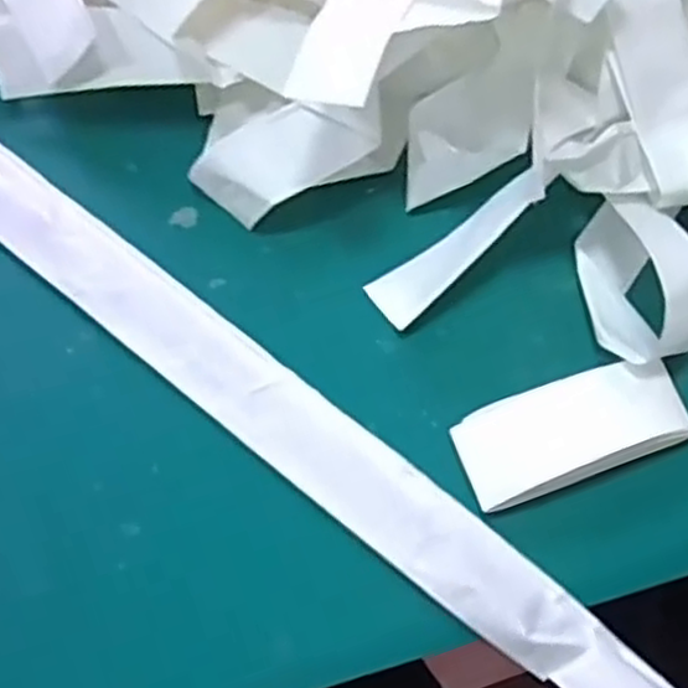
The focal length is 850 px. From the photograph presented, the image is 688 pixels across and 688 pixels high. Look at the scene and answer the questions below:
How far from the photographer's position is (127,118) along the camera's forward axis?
0.555m

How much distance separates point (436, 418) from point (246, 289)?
0.131 m

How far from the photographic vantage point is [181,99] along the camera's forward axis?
554 mm

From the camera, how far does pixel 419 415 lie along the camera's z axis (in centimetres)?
43.4

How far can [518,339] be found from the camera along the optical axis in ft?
1.483

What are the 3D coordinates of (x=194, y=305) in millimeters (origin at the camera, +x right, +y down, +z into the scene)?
(-78, -17, 483)

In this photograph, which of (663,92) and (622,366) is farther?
(663,92)

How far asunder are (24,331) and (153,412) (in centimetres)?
8.8

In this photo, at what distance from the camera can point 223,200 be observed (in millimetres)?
510

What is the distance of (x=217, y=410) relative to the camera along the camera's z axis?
0.445 metres

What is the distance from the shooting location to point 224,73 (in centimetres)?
51.1

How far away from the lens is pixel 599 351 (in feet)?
1.431

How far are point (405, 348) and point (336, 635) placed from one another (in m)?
0.155

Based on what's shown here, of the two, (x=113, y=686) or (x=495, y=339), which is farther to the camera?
(x=495, y=339)

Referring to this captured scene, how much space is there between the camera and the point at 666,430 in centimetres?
40.6

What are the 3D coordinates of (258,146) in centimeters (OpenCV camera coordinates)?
(-4.3, -10.3, 49.7)

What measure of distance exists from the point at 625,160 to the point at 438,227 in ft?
0.351

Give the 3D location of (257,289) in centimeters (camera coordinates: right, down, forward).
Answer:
(-4.5, -2.7, 48.8)

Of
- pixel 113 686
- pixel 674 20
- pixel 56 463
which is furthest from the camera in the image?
pixel 674 20

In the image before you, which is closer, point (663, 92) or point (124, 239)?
point (663, 92)

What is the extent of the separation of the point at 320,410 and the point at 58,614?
15.7cm

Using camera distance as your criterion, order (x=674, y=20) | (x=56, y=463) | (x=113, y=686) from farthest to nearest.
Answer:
(x=674, y=20) → (x=56, y=463) → (x=113, y=686)

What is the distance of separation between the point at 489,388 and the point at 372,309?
0.078 metres
